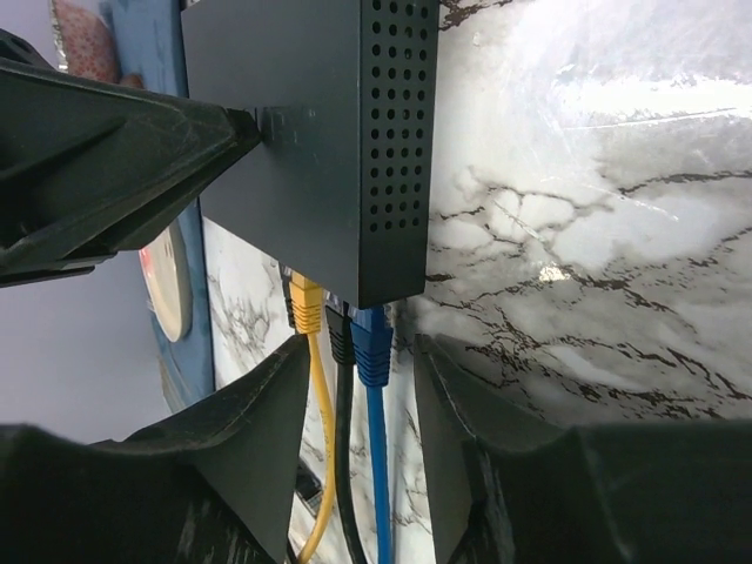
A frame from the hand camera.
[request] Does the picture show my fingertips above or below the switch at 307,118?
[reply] below
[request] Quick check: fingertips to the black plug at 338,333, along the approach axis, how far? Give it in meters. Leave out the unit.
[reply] 0.012
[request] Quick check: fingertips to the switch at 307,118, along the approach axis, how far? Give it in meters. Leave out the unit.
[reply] 0.045
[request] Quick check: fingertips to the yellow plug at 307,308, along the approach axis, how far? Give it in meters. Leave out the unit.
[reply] 0.032
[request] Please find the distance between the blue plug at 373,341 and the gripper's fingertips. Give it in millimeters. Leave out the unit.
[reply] 4
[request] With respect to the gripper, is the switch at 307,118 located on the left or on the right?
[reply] left
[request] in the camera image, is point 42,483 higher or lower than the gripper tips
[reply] lower
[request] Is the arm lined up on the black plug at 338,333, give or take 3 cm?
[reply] yes
